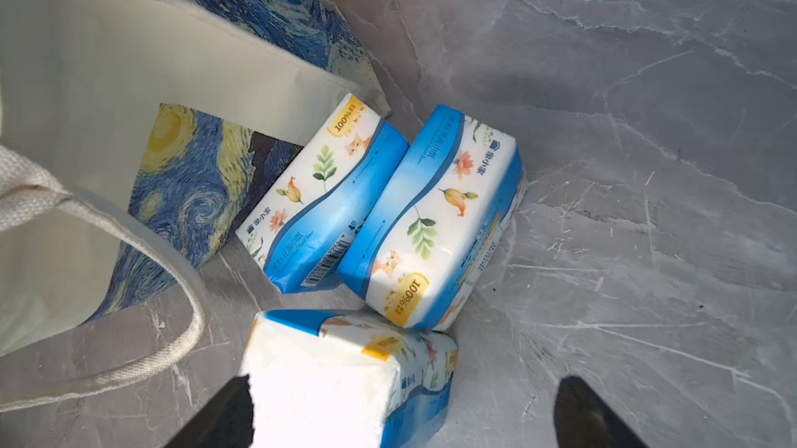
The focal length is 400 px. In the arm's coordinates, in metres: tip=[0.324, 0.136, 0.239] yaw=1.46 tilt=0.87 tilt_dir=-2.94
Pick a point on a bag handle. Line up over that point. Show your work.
Bag handle: pixel (14, 190)
Going straight down, the gripper lands at: (509, 354)
Offset right in the image ≈ -0.160 m
Offset up in the image ≈ 0.061 m
Image right, in the arm's axes = (cos(yaw), sin(yaw)) = (cos(1.46), sin(1.46)) = (0.111, 0.994)
Image up, in the arm's axes = (-sin(yaw), cos(yaw)) = (-0.994, 0.111)
Move = offset right · image right + offset up · image up = -0.160 · (0.111, 0.994) + 0.061 · (-0.994, 0.111) = (-0.078, -0.152) m
New position = tip + move = (0.324, 0.136) + (-0.078, -0.152) = (0.246, -0.016) m
Distance to move = √((-0.078)² + (-0.152)²) = 0.171 m
Lined up already (within 0.02 m)? 0.171 ≥ 0.02, so no
